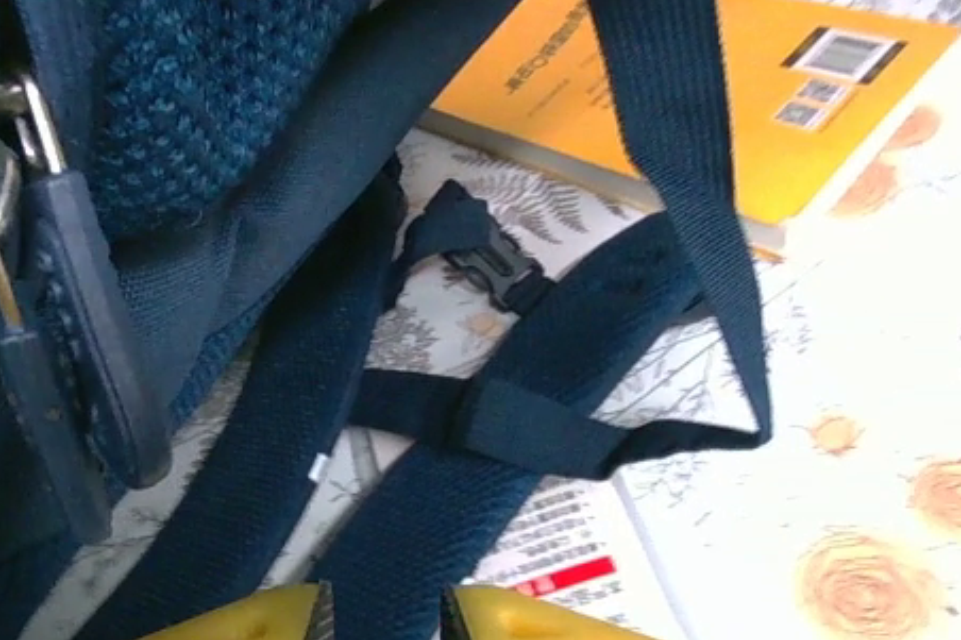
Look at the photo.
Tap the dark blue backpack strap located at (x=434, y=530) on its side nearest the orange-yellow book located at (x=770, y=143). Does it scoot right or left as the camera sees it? Left.
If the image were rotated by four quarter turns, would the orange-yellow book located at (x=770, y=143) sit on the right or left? Right.
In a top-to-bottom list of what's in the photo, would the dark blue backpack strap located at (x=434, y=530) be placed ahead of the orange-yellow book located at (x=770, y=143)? No.
